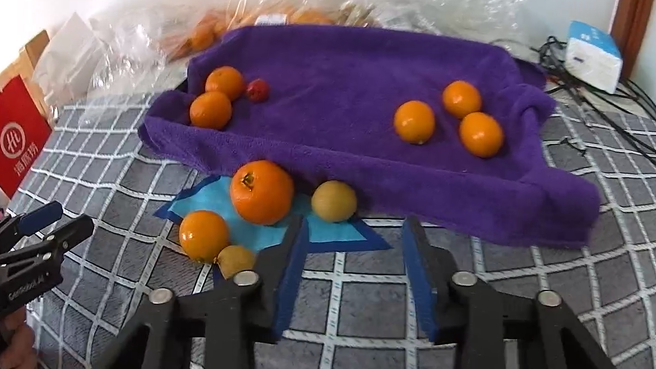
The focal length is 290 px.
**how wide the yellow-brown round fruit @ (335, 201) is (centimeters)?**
2.7

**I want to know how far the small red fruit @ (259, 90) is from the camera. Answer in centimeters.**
26.1

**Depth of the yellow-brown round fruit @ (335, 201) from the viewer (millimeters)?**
170

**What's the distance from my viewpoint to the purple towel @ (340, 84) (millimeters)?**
285

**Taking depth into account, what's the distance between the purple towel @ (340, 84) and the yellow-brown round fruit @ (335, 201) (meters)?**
0.150

